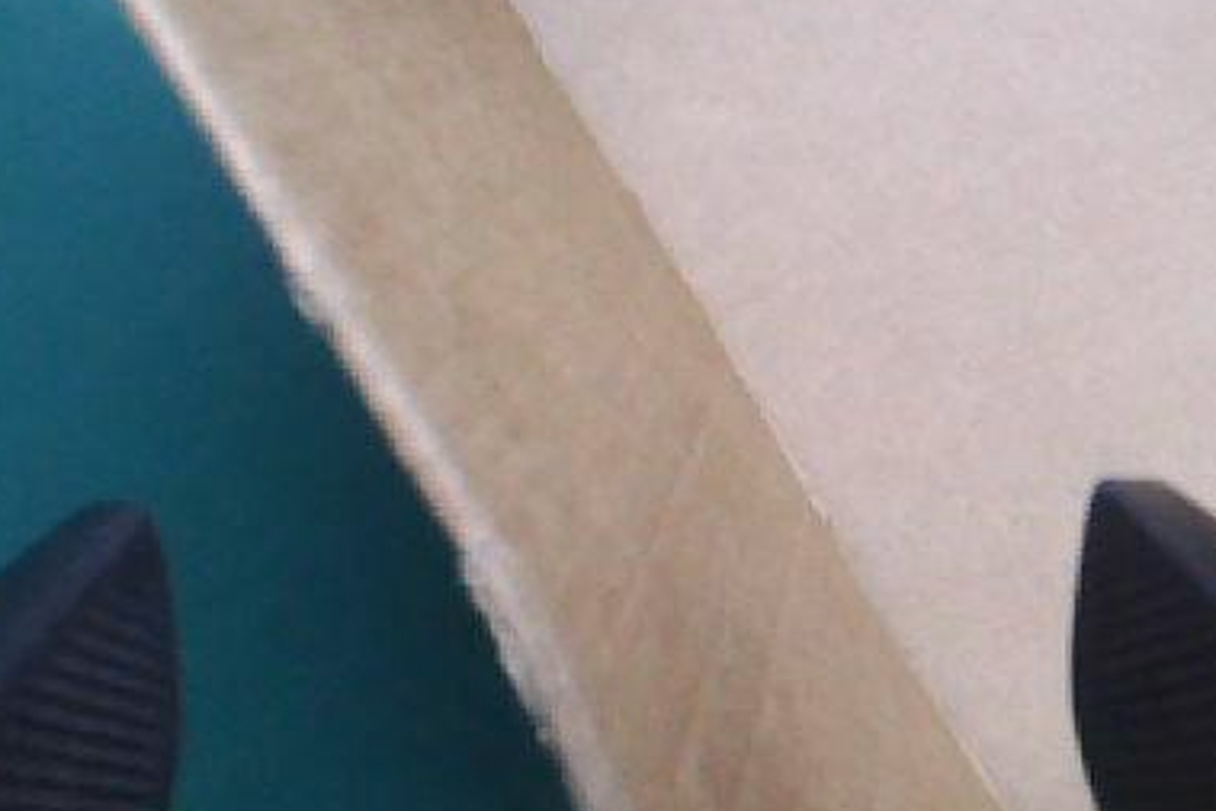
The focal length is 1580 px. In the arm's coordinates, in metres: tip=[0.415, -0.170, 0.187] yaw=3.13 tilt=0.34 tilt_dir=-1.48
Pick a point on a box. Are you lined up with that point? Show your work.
Box: pixel (861, 27)
Where the gripper would land: (647, 391)
Error right in the image ≈ 0.032 m
Error up in the image ≈ 0.051 m
Image right, in the arm's axes = (cos(yaw), sin(yaw)) = (cos(3.13), sin(3.13)) = (-1.000, 0.012)
Image up, in the arm's axes = (-sin(yaw), cos(yaw)) = (-0.012, -1.000)
Move = error right × image right + error up × image up = 0.032 × (-1.000, 0.012) + 0.051 × (-0.012, -1.000) = (-0.033, -0.051) m
Target = tip + move = (0.415, -0.170) + (-0.033, -0.051) = (0.382, -0.221) m
Distance to move = √((-0.033)² + (-0.051)²) = 0.061 m
Lined up (within 0.02 m)? 0.061 ≥ 0.02, so no
